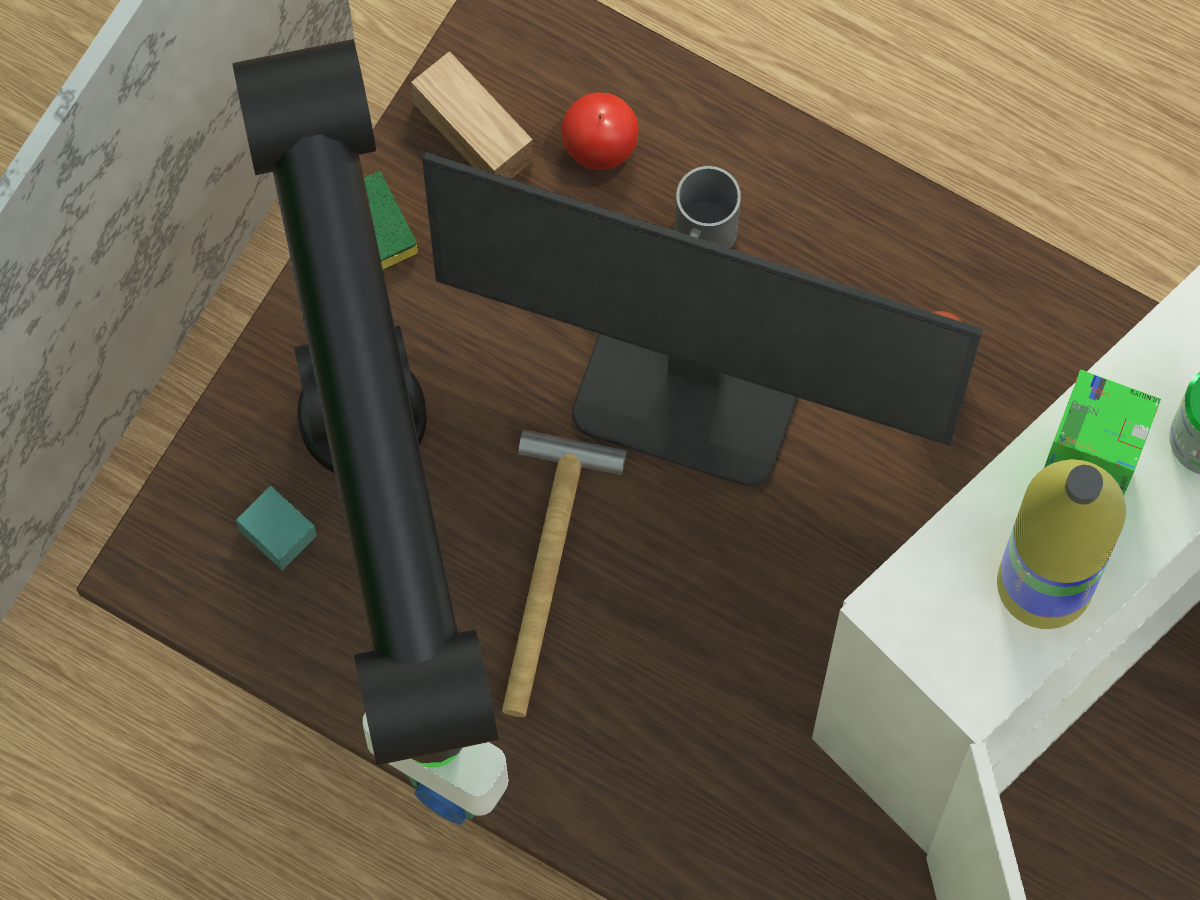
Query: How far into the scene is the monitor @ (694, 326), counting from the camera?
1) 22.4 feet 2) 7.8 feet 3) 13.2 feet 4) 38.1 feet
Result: 3
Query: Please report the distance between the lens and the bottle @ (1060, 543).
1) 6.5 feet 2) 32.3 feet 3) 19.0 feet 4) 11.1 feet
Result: 4
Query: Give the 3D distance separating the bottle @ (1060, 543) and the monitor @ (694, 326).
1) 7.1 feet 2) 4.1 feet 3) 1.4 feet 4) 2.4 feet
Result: 4
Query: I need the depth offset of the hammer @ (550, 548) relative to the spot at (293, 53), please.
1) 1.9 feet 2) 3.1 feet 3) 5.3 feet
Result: 1
